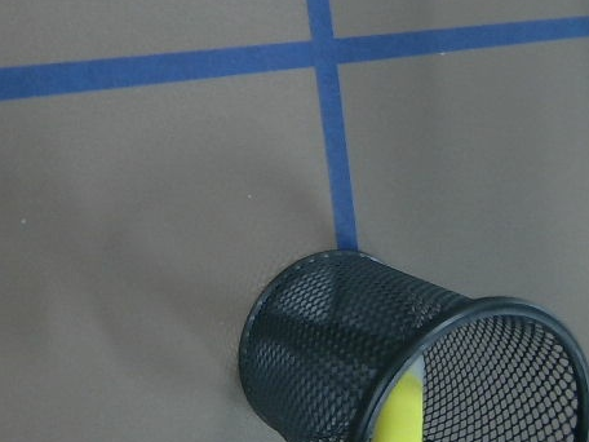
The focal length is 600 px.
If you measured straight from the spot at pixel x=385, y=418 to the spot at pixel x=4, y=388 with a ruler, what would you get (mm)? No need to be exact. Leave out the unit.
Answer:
128
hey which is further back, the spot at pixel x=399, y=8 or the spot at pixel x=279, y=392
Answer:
spot at pixel x=399, y=8
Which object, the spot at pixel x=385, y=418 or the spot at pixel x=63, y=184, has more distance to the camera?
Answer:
spot at pixel x=63, y=184
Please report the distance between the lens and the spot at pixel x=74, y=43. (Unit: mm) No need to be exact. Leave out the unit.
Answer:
201
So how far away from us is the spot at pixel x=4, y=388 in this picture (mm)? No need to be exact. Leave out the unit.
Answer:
208
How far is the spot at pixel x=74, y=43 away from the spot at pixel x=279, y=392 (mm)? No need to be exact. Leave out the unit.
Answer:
137
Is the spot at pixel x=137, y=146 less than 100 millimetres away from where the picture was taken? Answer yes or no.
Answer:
No
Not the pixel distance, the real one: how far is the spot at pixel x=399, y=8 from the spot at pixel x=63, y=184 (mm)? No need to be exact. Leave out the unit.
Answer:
149
